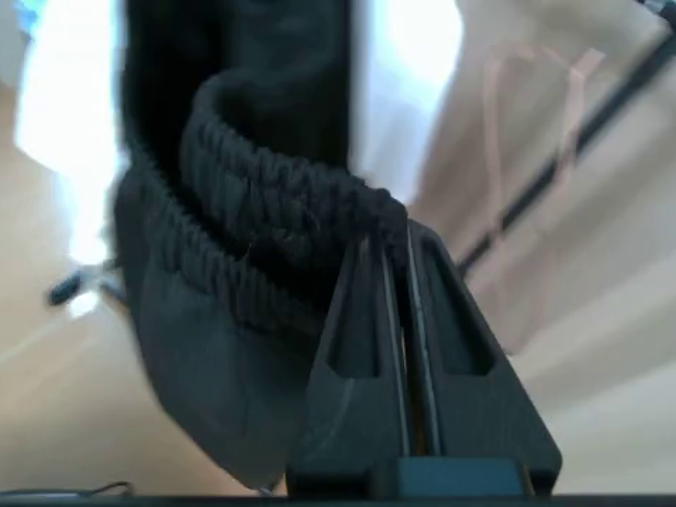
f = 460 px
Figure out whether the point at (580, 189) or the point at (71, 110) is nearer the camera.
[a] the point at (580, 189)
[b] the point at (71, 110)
b
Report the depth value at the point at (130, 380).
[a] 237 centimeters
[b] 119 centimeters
b
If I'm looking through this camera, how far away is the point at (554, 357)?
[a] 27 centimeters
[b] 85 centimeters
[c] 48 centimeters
b
